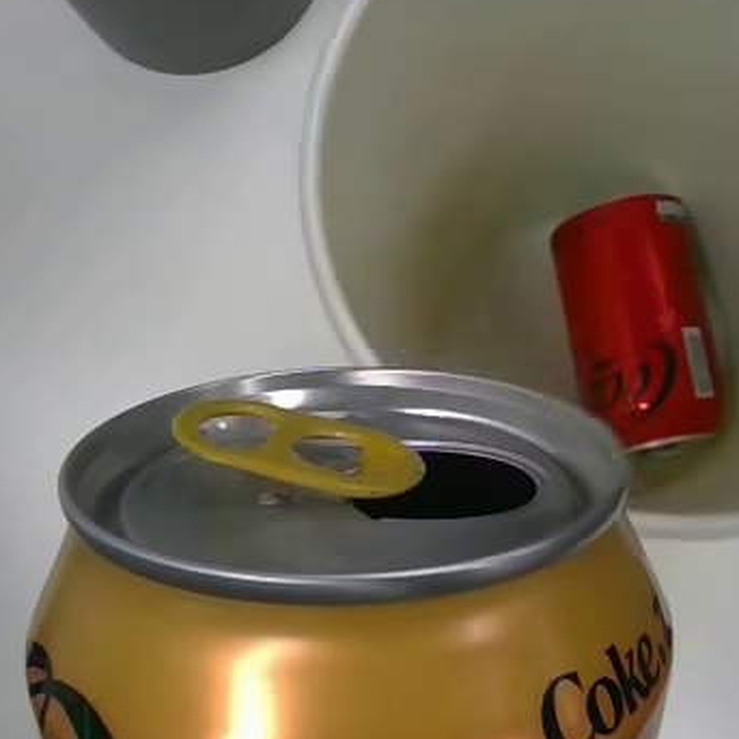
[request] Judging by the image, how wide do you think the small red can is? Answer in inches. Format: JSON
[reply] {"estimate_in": 2.5}
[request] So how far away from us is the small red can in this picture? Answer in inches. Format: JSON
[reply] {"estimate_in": 15.5}
